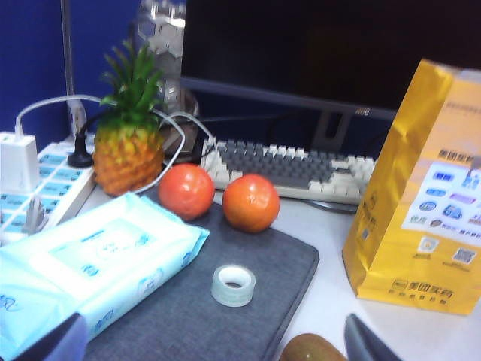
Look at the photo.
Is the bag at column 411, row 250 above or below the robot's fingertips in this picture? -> above
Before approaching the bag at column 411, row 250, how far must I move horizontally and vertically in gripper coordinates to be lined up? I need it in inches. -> right 8, then down 7
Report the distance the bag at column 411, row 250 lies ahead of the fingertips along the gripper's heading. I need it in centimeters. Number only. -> 24
